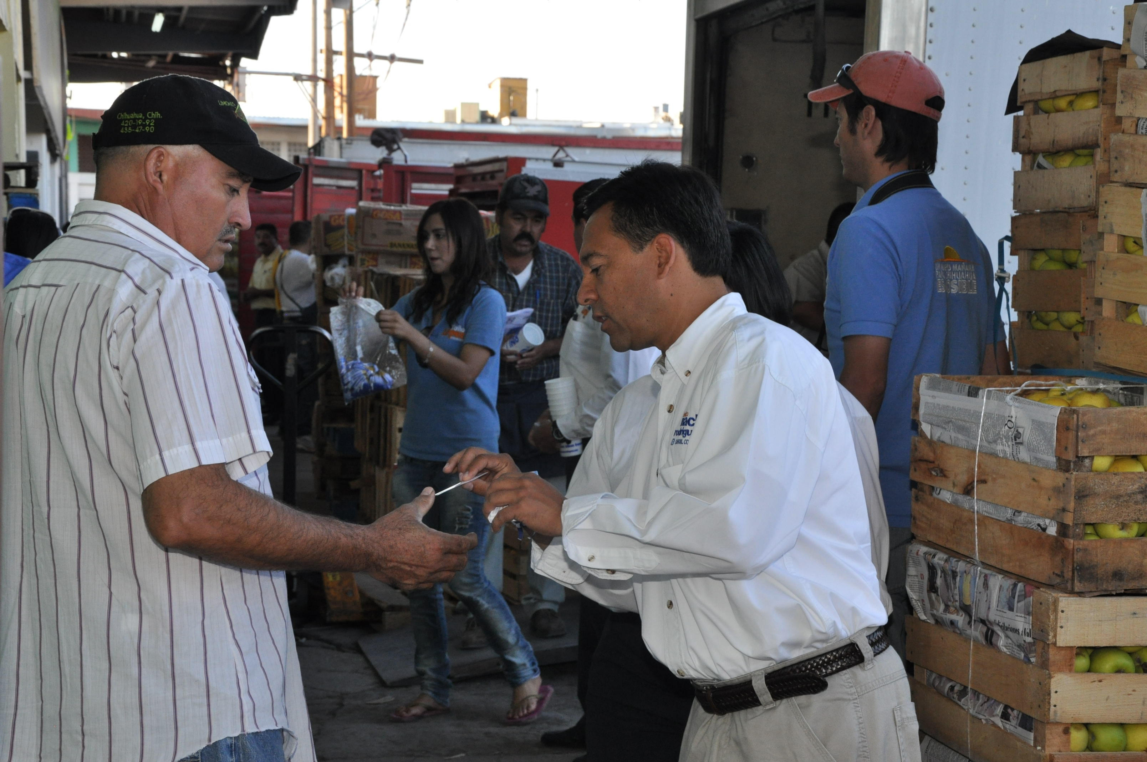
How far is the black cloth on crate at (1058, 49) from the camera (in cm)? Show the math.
Endpoints: (1005, 113), (1115, 43)
True span ≈ 38.5 cm
Apparent span = sqrt((1115 - 1005)^2 + (113 - 43)^2) = 130 px
Focal length ≈ 1070 px
Distance = focal length * true span / apparent span = 1070 * 38.5 / 130 = 316.9 cm
